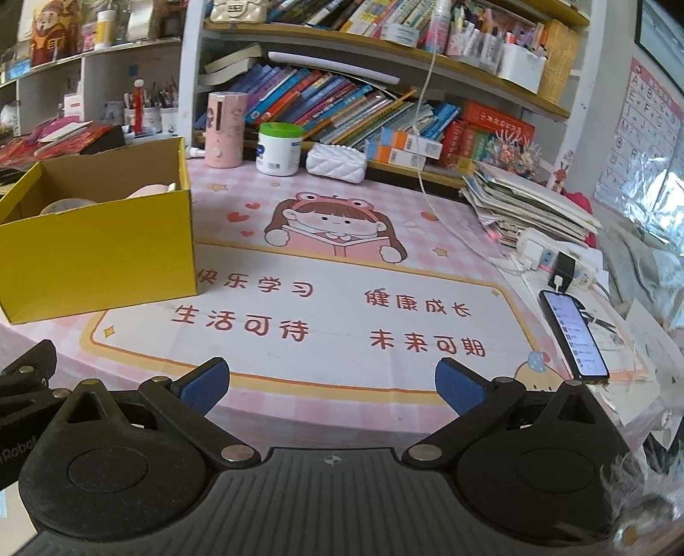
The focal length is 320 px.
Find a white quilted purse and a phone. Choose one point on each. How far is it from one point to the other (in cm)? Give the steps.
White quilted purse: pixel (331, 161), depth ≈ 62.5 cm
Phone: pixel (571, 331), depth ≈ 34.6 cm
Offset across the image ≈ 45.8 cm
Depth offset = 62.5 - 34.6 = 27.9 cm
Total distance = sqrt(offset across the image^2 + depth offset^2) = sqrt(45.8^2 + 27.9^2) = 53.6 cm
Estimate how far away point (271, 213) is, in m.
0.493
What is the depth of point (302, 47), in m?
0.632
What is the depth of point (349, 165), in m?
0.626
